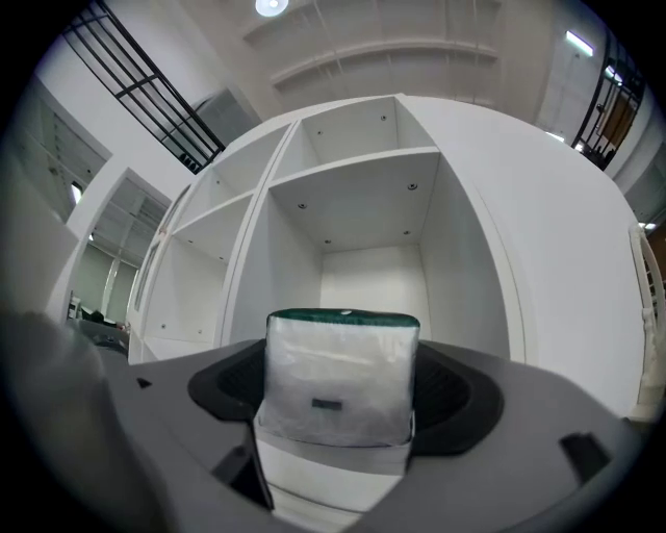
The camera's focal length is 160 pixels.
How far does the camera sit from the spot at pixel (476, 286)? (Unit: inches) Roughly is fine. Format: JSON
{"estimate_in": 5}

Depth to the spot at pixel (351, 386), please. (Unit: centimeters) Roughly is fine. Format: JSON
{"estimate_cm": 6}

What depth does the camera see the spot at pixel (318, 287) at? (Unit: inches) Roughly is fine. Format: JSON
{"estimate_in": 15}

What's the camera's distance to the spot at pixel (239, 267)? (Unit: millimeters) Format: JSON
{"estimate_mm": 176}

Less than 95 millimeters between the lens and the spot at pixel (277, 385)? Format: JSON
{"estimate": true}

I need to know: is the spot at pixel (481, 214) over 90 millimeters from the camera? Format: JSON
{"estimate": true}

